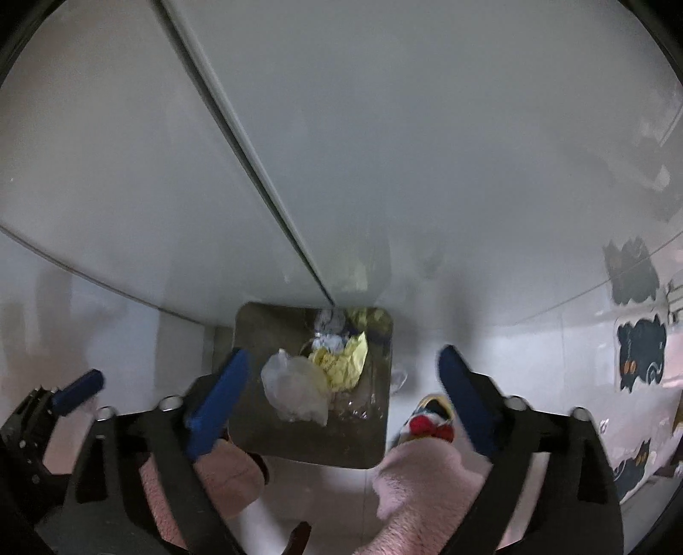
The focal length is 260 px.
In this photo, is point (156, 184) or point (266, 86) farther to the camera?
point (156, 184)

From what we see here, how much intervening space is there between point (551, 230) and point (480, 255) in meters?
0.057

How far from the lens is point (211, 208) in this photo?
13.2 centimetres

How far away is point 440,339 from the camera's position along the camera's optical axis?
0.600m

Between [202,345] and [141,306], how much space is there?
23.1 cm

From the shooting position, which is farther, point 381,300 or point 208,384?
point 381,300

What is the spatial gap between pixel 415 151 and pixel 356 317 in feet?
0.780

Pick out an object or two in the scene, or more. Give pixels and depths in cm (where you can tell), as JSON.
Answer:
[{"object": "bin", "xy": [307, 444], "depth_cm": 27.6}, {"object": "yellow wrapper", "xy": [342, 363]}]

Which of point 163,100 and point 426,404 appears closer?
point 163,100

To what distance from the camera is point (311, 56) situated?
0.054m

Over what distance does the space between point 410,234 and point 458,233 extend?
2.9 cm

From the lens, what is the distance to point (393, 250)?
0.173 metres

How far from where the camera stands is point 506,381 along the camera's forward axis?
0.542m

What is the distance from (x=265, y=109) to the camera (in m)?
0.073

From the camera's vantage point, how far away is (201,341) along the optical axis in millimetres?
592

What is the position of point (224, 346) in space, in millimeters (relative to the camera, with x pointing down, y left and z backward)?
(174, 306, -630)

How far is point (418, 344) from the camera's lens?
1.985 feet

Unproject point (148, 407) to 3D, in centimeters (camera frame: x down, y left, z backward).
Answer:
(25.8, 39.0, -37.9)
